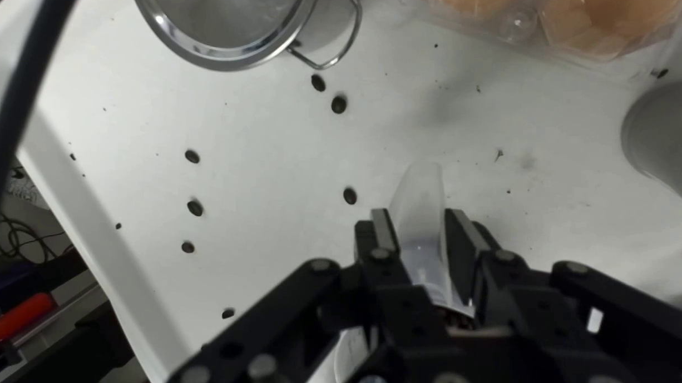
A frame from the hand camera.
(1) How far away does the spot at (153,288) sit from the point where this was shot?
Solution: About 35.0 centimeters
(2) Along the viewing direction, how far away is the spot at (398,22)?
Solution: About 21.0 centimeters
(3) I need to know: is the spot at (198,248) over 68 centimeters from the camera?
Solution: No
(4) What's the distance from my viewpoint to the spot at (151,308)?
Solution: About 35.2 centimeters
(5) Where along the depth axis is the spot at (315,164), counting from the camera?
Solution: About 25.4 centimeters
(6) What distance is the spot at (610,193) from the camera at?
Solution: About 20.6 centimeters
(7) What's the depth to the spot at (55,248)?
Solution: About 160.4 centimeters
